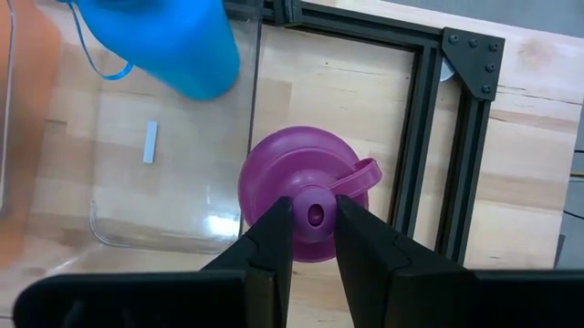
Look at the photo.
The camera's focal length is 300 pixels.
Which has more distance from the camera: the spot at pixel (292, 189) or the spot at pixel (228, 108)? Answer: For the spot at pixel (228, 108) versus the spot at pixel (292, 189), the deeper object is the spot at pixel (228, 108).
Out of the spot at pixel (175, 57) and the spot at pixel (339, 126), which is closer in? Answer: Between the spot at pixel (175, 57) and the spot at pixel (339, 126), the one more in the foreground is the spot at pixel (175, 57).
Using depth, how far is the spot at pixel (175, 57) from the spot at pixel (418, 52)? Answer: The Euclidean distance from the spot at pixel (175, 57) to the spot at pixel (418, 52) measures 23.1 centimeters.
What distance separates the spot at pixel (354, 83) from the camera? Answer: The distance from the camera to the spot at pixel (354, 83) is 29.5 centimeters.
